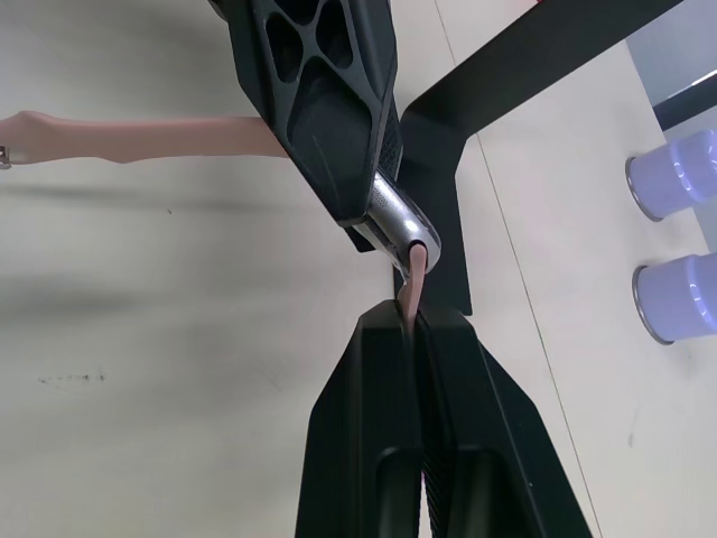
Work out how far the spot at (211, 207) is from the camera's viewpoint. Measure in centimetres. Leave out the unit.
18.0
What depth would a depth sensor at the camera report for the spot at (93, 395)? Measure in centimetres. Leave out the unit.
13.9
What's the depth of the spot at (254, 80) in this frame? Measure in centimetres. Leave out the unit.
7.7
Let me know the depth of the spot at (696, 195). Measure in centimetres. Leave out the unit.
42.8
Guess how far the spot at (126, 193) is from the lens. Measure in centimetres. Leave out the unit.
16.3
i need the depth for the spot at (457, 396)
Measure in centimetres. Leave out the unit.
6.3
